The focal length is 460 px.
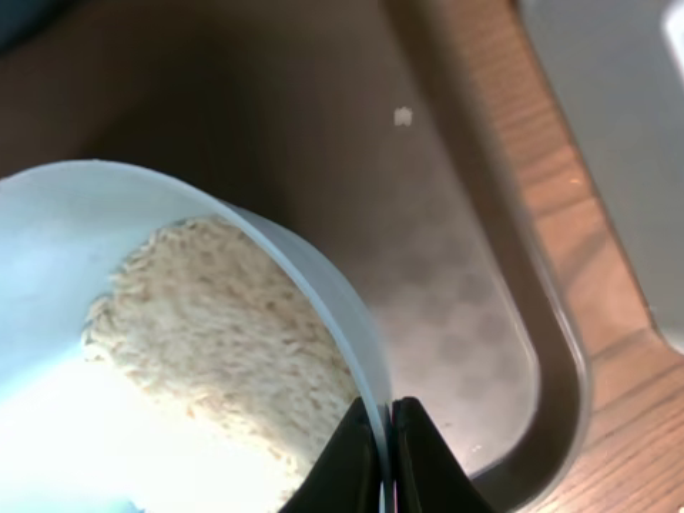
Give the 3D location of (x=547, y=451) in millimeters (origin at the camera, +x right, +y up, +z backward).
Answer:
(81, -76, -174)

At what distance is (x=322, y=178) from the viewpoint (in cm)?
17.2

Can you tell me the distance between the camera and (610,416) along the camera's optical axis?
0.186 m

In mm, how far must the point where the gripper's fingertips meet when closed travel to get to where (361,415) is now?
15

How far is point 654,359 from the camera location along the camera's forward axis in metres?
0.186

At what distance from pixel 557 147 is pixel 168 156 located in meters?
0.148

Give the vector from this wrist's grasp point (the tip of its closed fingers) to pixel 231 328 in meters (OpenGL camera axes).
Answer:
(-0.036, 0.015, -0.029)

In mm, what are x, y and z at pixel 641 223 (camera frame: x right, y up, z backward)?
(113, 13, -165)

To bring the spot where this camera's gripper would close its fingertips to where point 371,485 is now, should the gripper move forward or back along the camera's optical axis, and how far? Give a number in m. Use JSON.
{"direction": "back", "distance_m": 0.031}

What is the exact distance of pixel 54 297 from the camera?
12.2cm

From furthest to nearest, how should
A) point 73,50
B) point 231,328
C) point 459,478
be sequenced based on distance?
point 73,50
point 231,328
point 459,478

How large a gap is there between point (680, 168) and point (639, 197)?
0.89 inches

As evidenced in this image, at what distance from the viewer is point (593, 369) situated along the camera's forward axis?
0.605 feet

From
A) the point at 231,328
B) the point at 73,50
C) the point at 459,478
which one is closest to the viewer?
the point at 459,478

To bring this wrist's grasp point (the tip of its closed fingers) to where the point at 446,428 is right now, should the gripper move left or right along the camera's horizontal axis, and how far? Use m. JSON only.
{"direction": "right", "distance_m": 0.034}

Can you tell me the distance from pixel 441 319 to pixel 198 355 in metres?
0.091

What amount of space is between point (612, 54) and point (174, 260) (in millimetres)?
150

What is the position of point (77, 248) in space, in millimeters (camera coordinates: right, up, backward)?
(-65, 2, -119)

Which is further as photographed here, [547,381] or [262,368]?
[547,381]

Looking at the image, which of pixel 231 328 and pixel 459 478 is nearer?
pixel 459 478

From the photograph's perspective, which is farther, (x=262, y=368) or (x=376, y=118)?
(x=376, y=118)

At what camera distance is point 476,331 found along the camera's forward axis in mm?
177

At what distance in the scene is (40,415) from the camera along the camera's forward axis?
0.123 meters

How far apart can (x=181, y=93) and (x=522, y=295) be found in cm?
14.6

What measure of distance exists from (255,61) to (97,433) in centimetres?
12.9

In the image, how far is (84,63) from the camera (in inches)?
6.53

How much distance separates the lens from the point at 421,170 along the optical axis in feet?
0.571
